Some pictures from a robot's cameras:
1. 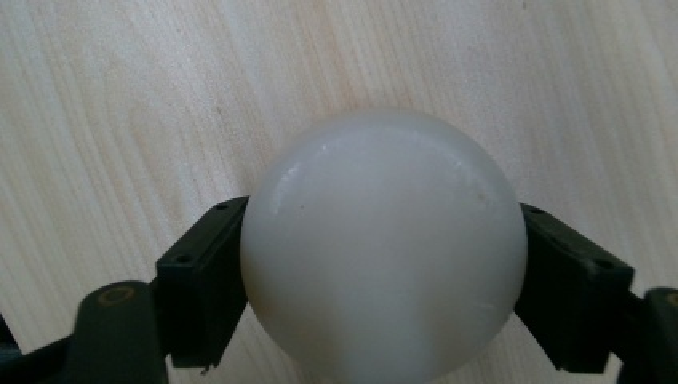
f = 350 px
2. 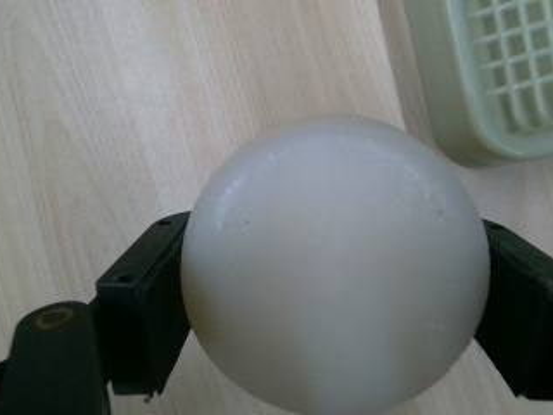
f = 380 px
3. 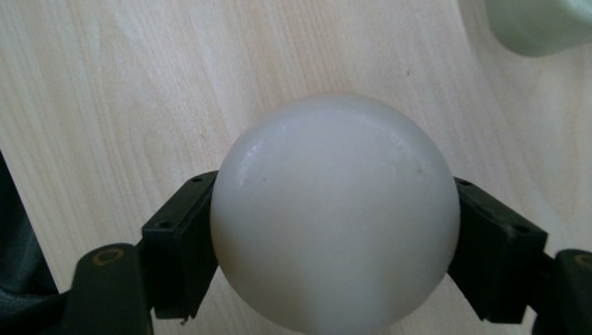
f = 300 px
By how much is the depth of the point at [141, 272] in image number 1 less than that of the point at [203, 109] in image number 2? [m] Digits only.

0.049

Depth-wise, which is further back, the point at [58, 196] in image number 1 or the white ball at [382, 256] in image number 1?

point at [58, 196] in image number 1

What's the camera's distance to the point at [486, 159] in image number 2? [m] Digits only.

0.131

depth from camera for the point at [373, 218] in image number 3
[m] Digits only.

0.068

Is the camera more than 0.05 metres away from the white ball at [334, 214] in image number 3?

Yes.

